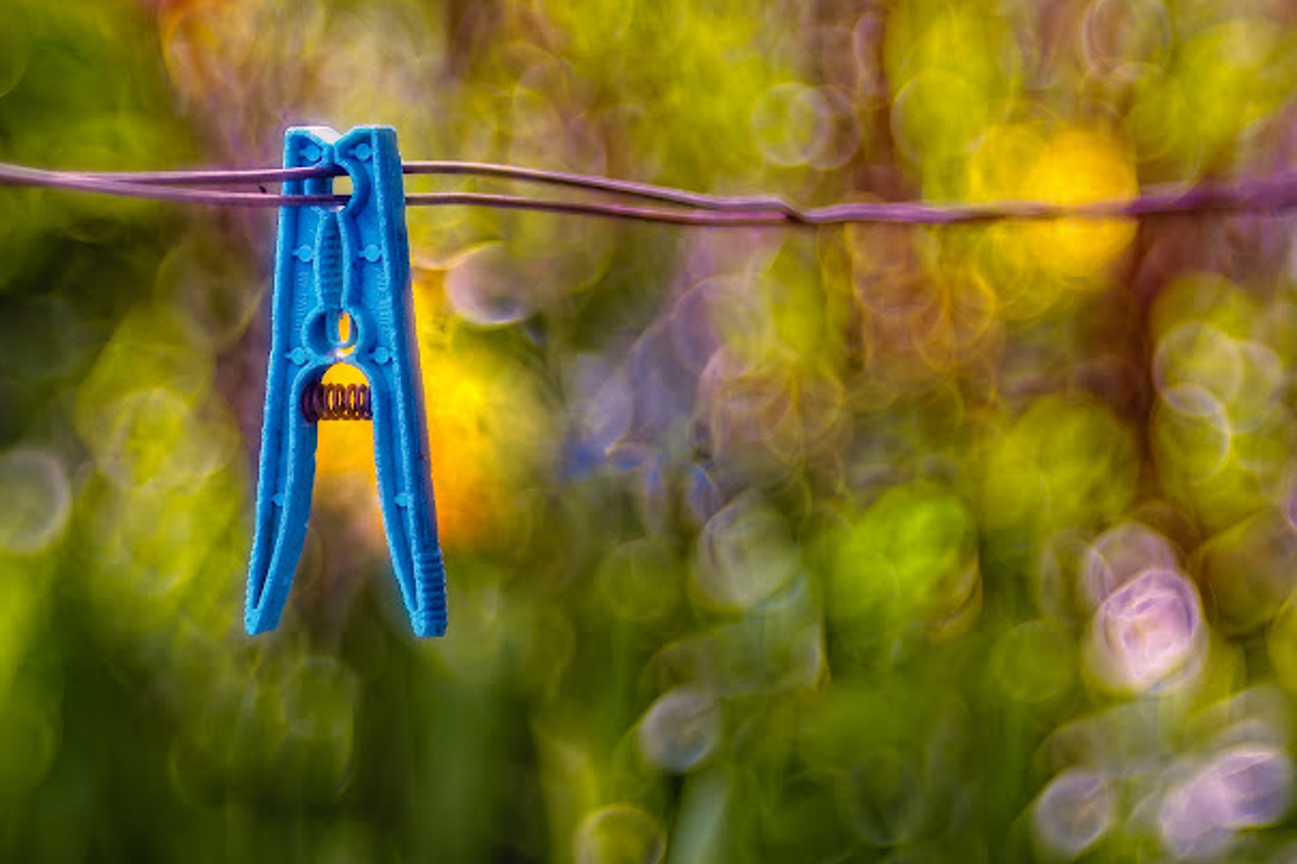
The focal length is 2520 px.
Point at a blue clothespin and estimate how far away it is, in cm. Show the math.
Position in the image: (359, 333)
Endpoints: (341, 136), (419, 633)
Span in the image = sqrt((419 - 341)^2 + (633 - 136)^2) = 503 px
Physical span ≈ 7.8 cm
Distance = focal length * physical span / span in the image = 2520 * 7.8 / 503 = 39.1 cm
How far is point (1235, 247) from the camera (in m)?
0.794
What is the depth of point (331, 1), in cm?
80.2
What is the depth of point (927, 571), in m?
0.627
